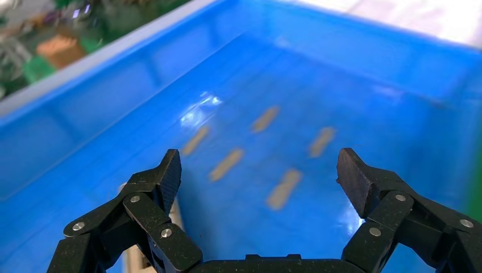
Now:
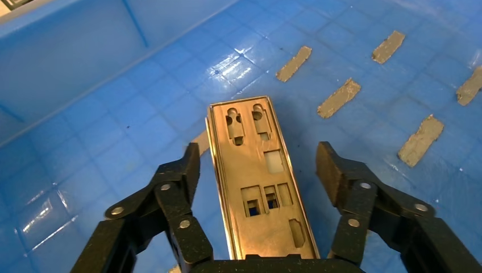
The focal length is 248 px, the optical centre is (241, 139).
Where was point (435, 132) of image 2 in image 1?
[292, 180]
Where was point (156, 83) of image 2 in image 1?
[86, 169]
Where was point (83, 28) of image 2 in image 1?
[22, 138]
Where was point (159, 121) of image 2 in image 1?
[86, 201]
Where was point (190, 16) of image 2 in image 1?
[115, 113]
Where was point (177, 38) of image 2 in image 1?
[106, 130]
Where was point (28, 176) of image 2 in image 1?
out of view
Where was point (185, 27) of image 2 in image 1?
[112, 121]
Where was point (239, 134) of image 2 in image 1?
hidden
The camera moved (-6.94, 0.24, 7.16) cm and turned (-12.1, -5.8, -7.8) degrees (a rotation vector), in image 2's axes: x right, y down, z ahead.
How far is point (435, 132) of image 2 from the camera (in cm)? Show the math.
Same point in image 1: (292, 180)
Lens distortion: small
Corrected for the turn = (292, 180) rotated by (12.1, 5.8, 7.8) degrees = (315, 136)
Disparity in x = 315 - 435 = -120 px
Pixels from centre = 315 - 241 = 74 px
Depth = (focal length × move right - pixels from centre × move ahead) / disparity = (248 × (-6.94) - 74 × 7.16) / (-120) = (-1721.12 - 529.84) / (-120) = -2250.96 / (-120) = 18.8 cm
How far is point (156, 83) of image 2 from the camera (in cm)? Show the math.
Same point in image 1: (86, 169)
Lens distortion: small
Corrected for the turn = (86, 169) rotated by (12.1, 5.8, 7.8) degrees = (119, 98)
Disparity in x = 119 - 156 = -37 px
Pixels from centre = 119 - 241 = -122 px
Depth = (focal length × move right - pixels from centre × move ahead) / disparity = (248 × (-6.94) - (-122) × 7.16) / (-37) = (-1721.12 - (-873.52)) / (-37) = -847.6 / (-37) = 22.9 cm
